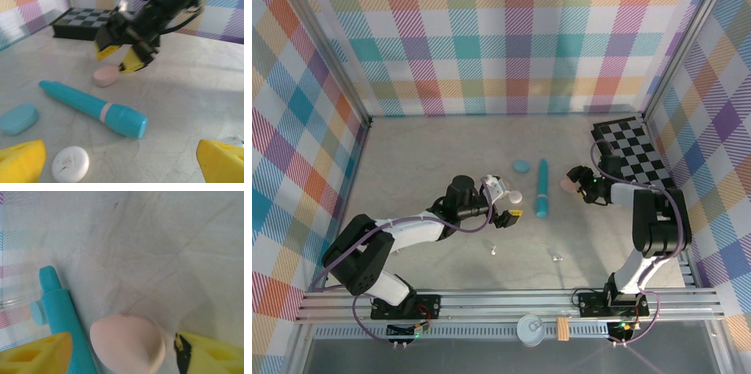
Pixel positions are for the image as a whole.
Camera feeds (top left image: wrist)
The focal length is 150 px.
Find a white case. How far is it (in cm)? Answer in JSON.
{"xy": [71, 164], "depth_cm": 19.8}
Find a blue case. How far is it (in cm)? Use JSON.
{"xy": [17, 118], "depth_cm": 24.6}
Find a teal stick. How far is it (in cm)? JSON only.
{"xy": [95, 108], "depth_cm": 24.9}
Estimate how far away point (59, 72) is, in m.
0.369
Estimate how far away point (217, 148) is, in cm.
7.8
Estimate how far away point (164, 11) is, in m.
0.253
